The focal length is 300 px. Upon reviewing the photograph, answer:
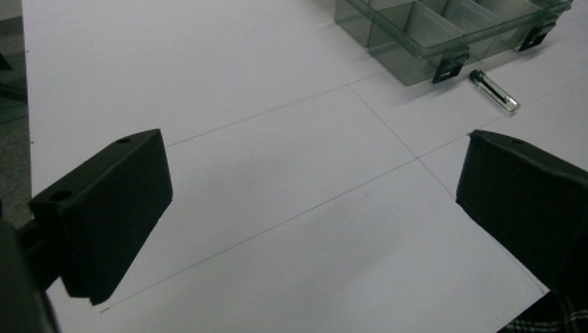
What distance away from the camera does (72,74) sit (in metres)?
0.260

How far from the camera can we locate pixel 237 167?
211 mm

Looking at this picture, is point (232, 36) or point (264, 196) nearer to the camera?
point (264, 196)

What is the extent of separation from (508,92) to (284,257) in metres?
0.252

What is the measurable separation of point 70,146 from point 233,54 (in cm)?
15.7

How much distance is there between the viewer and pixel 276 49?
29.6 centimetres

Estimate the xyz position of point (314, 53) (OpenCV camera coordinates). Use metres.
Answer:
(0.021, -0.110, 0.294)

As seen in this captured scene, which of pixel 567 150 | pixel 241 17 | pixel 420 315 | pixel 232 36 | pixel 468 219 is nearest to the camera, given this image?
pixel 420 315

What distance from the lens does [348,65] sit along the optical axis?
284 millimetres

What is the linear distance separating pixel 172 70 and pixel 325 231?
0.199m

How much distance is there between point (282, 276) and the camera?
168 millimetres

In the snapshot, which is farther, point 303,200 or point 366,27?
point 366,27

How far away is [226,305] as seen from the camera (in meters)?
0.158

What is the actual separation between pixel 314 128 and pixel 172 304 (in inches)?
5.98

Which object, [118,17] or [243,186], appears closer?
[243,186]

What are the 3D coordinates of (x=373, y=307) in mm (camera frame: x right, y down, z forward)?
(44, 76, 160)

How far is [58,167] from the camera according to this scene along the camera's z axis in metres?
0.203

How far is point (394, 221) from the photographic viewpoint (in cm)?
19.1

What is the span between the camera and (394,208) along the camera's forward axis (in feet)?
0.644

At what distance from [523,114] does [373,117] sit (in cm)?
13.1

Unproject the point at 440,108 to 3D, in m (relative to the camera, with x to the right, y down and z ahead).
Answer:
(0.125, -0.048, 0.254)

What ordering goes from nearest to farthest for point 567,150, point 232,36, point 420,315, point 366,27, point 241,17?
point 420,315
point 567,150
point 366,27
point 232,36
point 241,17

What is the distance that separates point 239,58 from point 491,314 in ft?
0.887
